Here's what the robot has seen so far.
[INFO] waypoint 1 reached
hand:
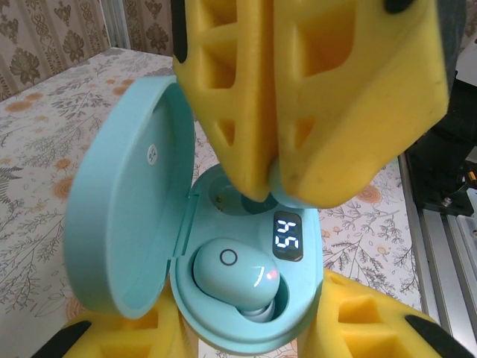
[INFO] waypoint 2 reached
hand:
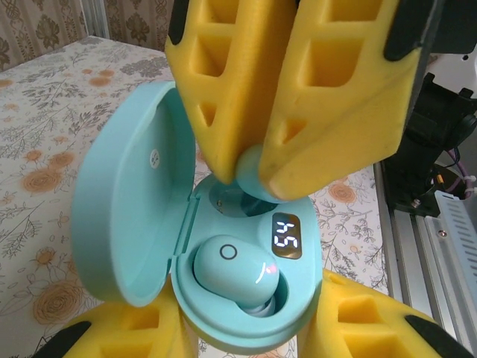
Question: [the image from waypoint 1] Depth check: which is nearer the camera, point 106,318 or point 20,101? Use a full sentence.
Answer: When point 106,318 and point 20,101 are compared by distance to the camera, the closer is point 106,318.

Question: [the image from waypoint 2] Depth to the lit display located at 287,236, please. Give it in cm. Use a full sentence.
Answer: The lit display located at 287,236 sits 8.1 cm from the camera.

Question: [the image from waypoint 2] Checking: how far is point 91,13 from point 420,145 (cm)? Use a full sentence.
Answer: Going straight from point 91,13 to point 420,145 covers 82.4 cm.

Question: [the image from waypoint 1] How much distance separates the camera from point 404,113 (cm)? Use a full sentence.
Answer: From where the picture was taken, point 404,113 is about 5.0 cm away.

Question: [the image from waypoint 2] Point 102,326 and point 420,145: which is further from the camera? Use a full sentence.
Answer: From the camera's viewpoint, the farther of point 102,326 and point 420,145 is point 420,145.

